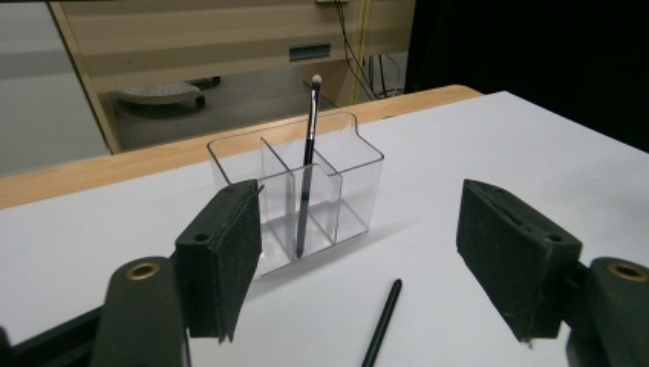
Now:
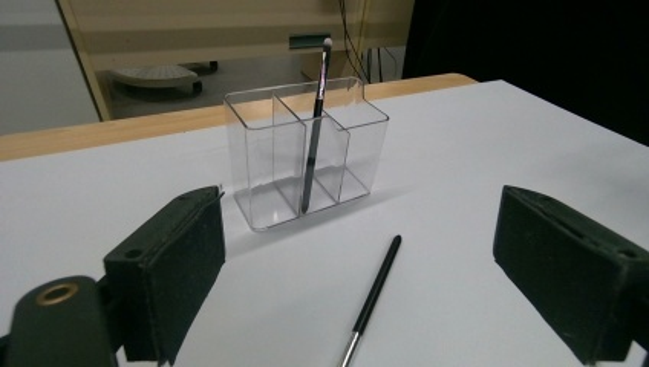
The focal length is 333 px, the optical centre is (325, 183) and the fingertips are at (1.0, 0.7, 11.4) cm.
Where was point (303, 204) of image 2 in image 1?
[298, 247]
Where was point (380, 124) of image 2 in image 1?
[375, 164]
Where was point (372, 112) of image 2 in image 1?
[367, 150]
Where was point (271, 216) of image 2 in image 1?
[265, 262]
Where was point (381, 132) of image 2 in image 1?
[377, 171]
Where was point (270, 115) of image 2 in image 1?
[258, 163]
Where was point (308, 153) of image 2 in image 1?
[301, 190]
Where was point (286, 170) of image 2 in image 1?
[279, 209]
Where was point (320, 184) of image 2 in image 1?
[316, 222]
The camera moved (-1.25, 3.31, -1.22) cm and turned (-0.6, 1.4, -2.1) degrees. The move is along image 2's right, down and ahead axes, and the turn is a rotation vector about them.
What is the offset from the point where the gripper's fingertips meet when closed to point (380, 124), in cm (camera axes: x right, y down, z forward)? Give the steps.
In image 1: (375, 164)
Lens distortion: small
Without the rotation = (375, 164) rotated by (0.6, -1.4, 2.1) degrees = (367, 162)
Shift in y = 162 - 124 = 38 px
Pixels from centre = 162 - 183 = -21 px
Depth = (focal length · move down - pixels from centre · move ahead) / shift = (333 · 3.31 - (-21) · (-1.22)) / 38 = (1102.23 - 25.62) / 38 = 1076.61 / 38 = 28.3 cm
Right of the camera = (x - centre x) · depth / focal length = (380 - 325) · 28.3 / 333 = 4.7 cm
Down from the camera = (y - centre y) · depth / focal length = (124 - 183) · 28.3 / 333 = -5.0 cm
From the fingertips = (right, down, depth) - fingertips = (4.7, -5.0, 28.3) - (1.0, 0.7, 11.4) = (3.7, -5.7, 16.9) cm
If I closed now, would that point be between the fingertips? no
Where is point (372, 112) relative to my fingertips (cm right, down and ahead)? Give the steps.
In image 1: (367, 150)
Lens distortion: small
Without the rotation = (367, 150) rotated by (0.6, -1.4, 2.1) degrees = (360, 148)
Shift in y = 148 - 112 = 36 px
Pixels from centre = 148 - 183 = -35 px
Depth = (focal length · move down - pixels from centre · move ahead) / shift = (333 · 3.31 - (-35) · (-1.22)) / 36 = (1102.23 - 42.7) / 36 = 1059.53 / 36 = 29.4 cm
Right of the camera = (x - centre x) · depth / focal length = (372 - 325) · 29.4 / 333 = 4.1 cm
Down from the camera = (y - centre y) · depth / focal length = (112 - 183) · 29.4 / 333 = -6.3 cm
From the fingertips = (right, down, depth) - fingertips = (4.1, -6.3, 29.4) - (1.0, 0.7, 11.4) = (3.1, -7.0, 18.0) cm
If I closed now, would that point be between the fingertips? no
